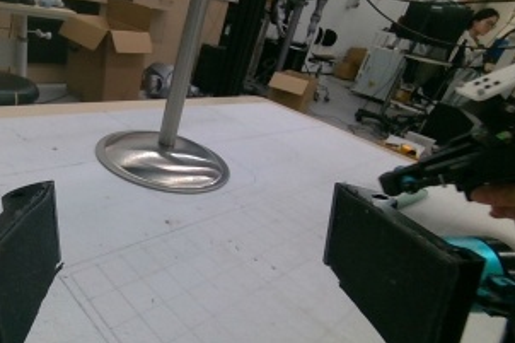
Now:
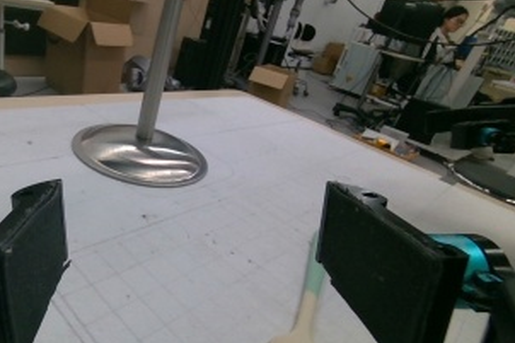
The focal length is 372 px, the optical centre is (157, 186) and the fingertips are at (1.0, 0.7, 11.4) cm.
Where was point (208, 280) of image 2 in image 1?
[232, 286]
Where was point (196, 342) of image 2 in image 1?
out of view
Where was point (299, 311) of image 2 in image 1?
[323, 319]
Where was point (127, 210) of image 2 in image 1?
[150, 216]
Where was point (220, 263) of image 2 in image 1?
[244, 269]
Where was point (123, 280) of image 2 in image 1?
[148, 285]
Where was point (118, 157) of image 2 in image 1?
[140, 163]
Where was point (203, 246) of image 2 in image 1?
[226, 252]
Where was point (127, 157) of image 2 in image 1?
[149, 163]
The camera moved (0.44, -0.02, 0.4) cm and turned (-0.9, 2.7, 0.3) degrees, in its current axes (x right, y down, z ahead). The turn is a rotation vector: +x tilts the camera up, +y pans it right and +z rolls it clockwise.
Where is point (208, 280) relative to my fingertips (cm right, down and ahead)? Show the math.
Same point in image 1: (232, 286)
Lens distortion: small
Corrected for the turn = (232, 286) rotated by (0.9, -2.7, -0.3) degrees = (214, 279)
Parallax in x = 214 - 208 = 6 px, too small to triangulate
Depth by eye ≈ 25.4 cm
Right of the camera = (x - centre x) · depth / focal length = (208 - 157) · 25.4 / 372 = 3.5 cm
Down from the camera = (y - centre y) · depth / focal length = (280 - 186) · 25.4 / 372 = 6.4 cm
Offset = (right, down, depth) - fingertips = (3.5, 6.4, 25.4) - (1.0, 0.7, 11.4) = (2.5, 5.7, 14.0) cm
Between the fingers? no
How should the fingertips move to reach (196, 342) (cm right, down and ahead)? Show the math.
Same point in image 1: out of view, so can't triangulate
Depth by eye ≈ 20.8 cm
Right of the camera = (x - centre x) · depth / focal length = (196 - 157) · 20.8 / 372 = 2.2 cm
Down from the camera = (y - centre y) · depth / focal length = (342 - 186) · 20.8 / 372 = 8.7 cm
Offset = (right, down, depth) - fingertips = (2.2, 8.7, 20.8) - (1.0, 0.7, 11.4) = (1.2, 8.0, 9.4) cm
Between the fingers? no
